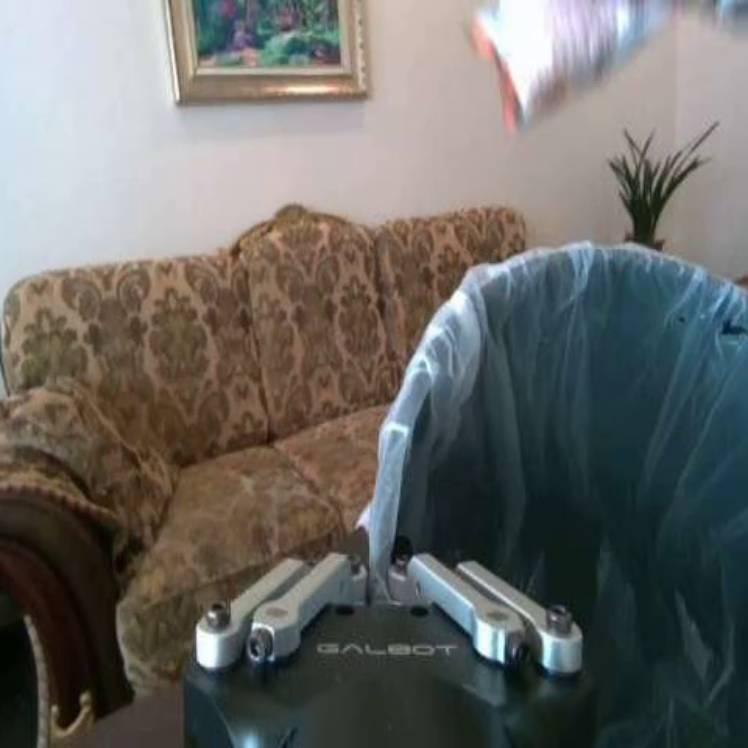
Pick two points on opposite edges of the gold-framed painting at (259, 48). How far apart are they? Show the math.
Actual span ~ 78.5 cm
Edges: (170, 51), (365, 46)
Span in pixels = sqrt((365 - 170)**2 + (51 - 46)**2) = 195 px
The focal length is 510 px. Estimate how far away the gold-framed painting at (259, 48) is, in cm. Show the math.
Distance = focal length * actual span / span in pixels = 510 * 78.5 / 195 = 205.3 cm
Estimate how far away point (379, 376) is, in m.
1.907
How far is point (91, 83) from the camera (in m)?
1.725
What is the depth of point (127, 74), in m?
1.767
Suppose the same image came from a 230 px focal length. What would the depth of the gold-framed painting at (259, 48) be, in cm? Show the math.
Distance = focal length * actual span / span in pixels = 230 * 78.5 / 195 = 92.6 cm
